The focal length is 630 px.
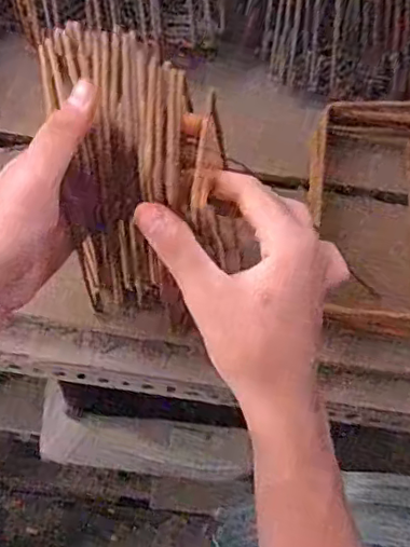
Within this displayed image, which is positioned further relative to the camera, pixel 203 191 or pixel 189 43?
pixel 189 43

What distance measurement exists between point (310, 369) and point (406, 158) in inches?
12.49

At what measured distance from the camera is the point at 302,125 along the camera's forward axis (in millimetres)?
642

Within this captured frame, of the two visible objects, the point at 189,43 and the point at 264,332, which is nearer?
the point at 264,332

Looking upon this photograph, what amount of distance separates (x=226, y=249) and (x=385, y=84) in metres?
0.35

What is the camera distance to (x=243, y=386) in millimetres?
347

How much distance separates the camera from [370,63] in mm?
611

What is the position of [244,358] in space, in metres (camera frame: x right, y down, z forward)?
(0.020, 0.046, 0.342)

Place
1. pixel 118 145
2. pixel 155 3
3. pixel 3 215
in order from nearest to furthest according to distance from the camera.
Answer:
pixel 3 215 < pixel 118 145 < pixel 155 3

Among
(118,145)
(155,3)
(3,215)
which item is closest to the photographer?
(3,215)

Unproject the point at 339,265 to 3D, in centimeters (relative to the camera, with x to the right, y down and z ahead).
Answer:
(8.4, -0.5, 41.2)

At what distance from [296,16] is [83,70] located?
1.048 ft

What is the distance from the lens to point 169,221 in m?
0.35

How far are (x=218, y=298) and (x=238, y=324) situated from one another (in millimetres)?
18

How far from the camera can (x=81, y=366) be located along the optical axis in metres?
0.52

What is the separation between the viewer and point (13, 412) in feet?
2.53

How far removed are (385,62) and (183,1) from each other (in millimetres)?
195

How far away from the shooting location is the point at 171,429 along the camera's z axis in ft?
2.30

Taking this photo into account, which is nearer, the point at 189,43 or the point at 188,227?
the point at 188,227

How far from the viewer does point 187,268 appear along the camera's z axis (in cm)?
34.6

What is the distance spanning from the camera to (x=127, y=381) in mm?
532

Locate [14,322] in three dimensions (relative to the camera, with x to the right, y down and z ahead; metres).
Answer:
(-0.154, 0.039, 0.498)

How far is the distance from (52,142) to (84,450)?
0.52 metres
